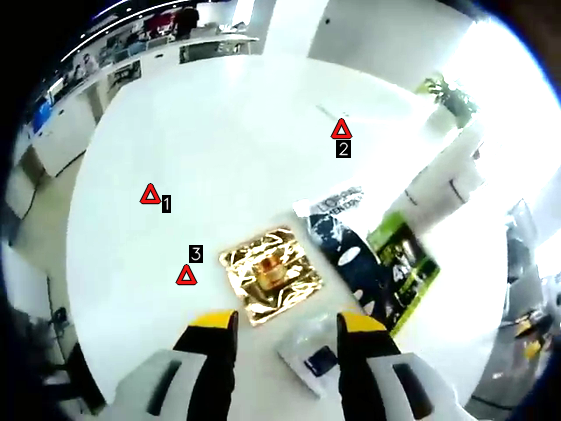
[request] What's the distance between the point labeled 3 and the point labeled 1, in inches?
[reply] Approximately 3.9 inches
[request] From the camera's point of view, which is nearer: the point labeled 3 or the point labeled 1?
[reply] The point labeled 3
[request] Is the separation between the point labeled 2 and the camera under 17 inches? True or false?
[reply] True
